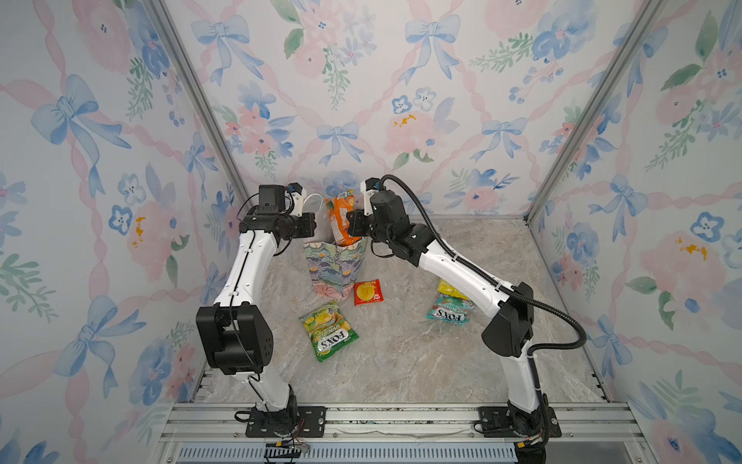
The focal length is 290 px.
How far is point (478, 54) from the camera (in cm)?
81.2
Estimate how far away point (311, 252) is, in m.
0.828
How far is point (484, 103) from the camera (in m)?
0.911
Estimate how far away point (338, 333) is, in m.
0.882
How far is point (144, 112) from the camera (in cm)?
67.1
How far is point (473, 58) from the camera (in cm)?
82.0
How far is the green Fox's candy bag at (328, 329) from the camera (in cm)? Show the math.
Real size ≈ 16.3 cm
Edges: (317, 306), (340, 352)
Size in the image = √((340 − 317)² + (352 − 306)²) = 51 px
Distance = focal length × real size ÷ size in the image = 290 × 16.3 ÷ 51 = 92.7 cm
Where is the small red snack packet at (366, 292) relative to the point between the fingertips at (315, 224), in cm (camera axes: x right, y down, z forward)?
15.3, 22.5, 11.6
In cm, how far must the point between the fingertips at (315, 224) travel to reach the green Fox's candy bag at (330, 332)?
33.3
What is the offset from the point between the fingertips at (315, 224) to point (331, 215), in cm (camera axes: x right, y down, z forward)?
5.1, -2.6, -2.0
